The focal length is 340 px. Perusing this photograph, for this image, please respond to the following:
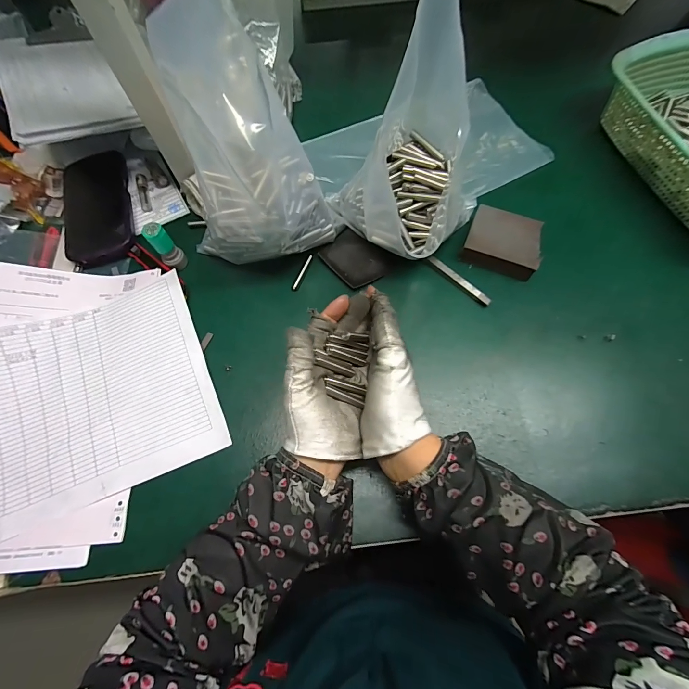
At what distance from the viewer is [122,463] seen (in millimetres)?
321

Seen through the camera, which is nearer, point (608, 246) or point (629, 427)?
point (629, 427)

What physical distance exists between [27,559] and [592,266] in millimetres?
646

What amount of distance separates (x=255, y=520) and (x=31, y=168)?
1.850 ft

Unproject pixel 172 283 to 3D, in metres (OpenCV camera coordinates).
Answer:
(-0.192, -0.069, 0.380)

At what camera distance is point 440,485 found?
0.244 m

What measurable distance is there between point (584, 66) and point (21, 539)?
0.980m

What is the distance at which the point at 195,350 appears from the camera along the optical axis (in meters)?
0.355

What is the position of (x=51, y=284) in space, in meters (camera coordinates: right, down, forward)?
(-0.327, -0.067, 0.378)

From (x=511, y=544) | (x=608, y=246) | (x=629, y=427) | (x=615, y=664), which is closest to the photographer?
(x=615, y=664)

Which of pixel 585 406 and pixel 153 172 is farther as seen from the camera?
pixel 153 172

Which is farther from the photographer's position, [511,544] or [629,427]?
[629,427]

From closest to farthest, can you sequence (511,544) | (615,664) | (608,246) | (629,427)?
1. (615,664)
2. (511,544)
3. (629,427)
4. (608,246)

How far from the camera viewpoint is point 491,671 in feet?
0.714

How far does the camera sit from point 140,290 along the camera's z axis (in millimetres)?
388

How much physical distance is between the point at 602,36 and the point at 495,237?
53.7 centimetres

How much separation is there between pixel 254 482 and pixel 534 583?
0.680 ft

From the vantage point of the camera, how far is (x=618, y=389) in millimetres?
341

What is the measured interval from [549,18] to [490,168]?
432 millimetres

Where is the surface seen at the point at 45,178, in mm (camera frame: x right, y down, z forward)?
(-404, -225, 459)

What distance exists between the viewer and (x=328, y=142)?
0.466 m

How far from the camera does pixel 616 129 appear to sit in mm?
456

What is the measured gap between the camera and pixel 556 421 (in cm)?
32.8
